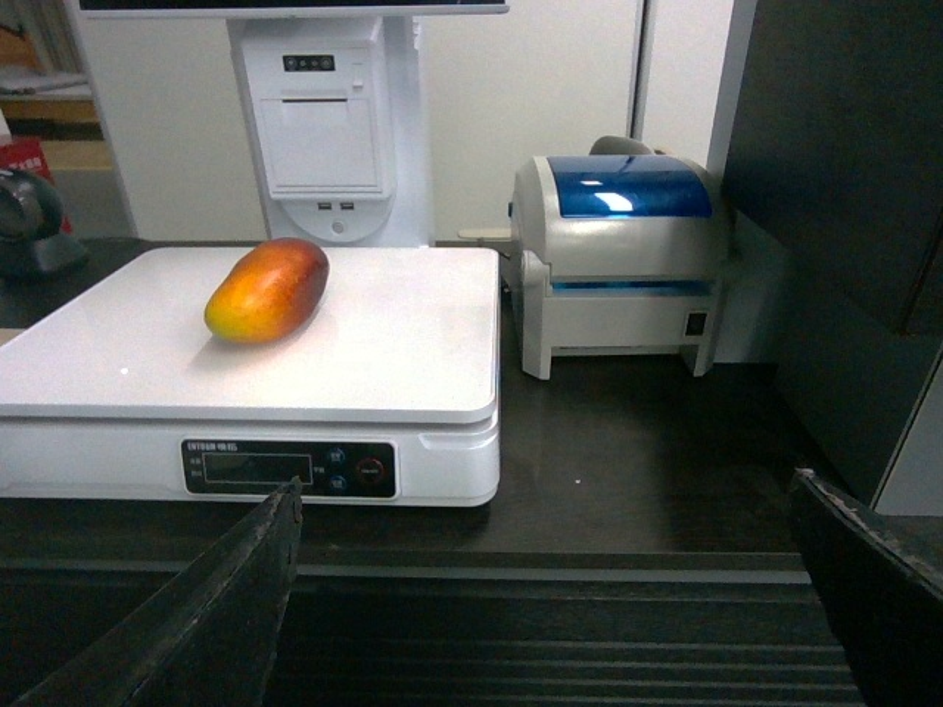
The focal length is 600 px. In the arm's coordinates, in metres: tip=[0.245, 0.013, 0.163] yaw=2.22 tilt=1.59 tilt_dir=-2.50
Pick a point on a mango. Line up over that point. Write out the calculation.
Mango: pixel (267, 289)
Spot straight below the gripper: below the picture
Offset right in the picture ≈ -0.155 m
Offset up in the picture ≈ 0.289 m
Picture right, in the arm's axes = (cos(yaw), sin(yaw)) = (cos(2.22), sin(2.22)) = (-0.605, 0.797)
Picture up, in the arm's axes = (-sin(yaw), cos(yaw)) = (-0.797, -0.605)
Move = offset right × picture right + offset up × picture up = -0.155 × (-0.605, 0.797) + 0.289 × (-0.797, -0.605) = (-0.137, -0.298) m
Goal = tip + move = (0.245, 0.013) + (-0.137, -0.298) = (0.108, -0.285) m
Distance to move = √((-0.137)² + (-0.298)²) = 0.328 m
Lined up to begin with (within 0.02 m)? 0.328 ≥ 0.02, so no
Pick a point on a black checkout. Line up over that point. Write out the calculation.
Black checkout: pixel (619, 458)
Spot straight below the gripper: below the picture
Offset right in the picture ≈ 0.090 m
Offset up in the picture ≈ 0.283 m
Picture right, in the arm's axes = (cos(yaw), sin(yaw)) = (cos(2.22), sin(2.22)) = (-0.605, 0.797)
Picture up, in the arm's axes = (-sin(yaw), cos(yaw)) = (-0.797, -0.605)
Move = offset right × picture right + offset up × picture up = 0.090 × (-0.605, 0.797) + 0.283 × (-0.797, -0.605) = (-0.280, -0.099) m
Goal = tip + move = (0.245, 0.013) + (-0.280, -0.099) = (-0.035, -0.086) m
Distance to move = √((-0.280)² + (-0.099)²) = 0.297 m
Lined up to begin with (within 0.02 m)? 0.297 ≥ 0.02, so no
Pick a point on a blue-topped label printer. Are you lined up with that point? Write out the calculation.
Blue-topped label printer: pixel (619, 265)
Spot straight below the gripper: below the picture
Offset right in the picture ≈ 0.098 m
Offset up in the picture ≈ 0.389 m
Picture right, in the arm's axes = (cos(yaw), sin(yaw)) = (cos(2.22), sin(2.22)) = (-0.605, 0.797)
Picture up, in the arm's axes = (-sin(yaw), cos(yaw)) = (-0.797, -0.605)
Move = offset right × picture right + offset up × picture up = 0.098 × (-0.605, 0.797) + 0.389 × (-0.797, -0.605) = (-0.369, -0.157) m
Goal = tip + move = (0.245, 0.013) + (-0.369, -0.157) = (-0.124, -0.144) m
Distance to move = √((-0.369)² + (-0.157)²) = 0.401 m
Lined up (within 0.02 m)? 0.401 ≥ 0.02, so no
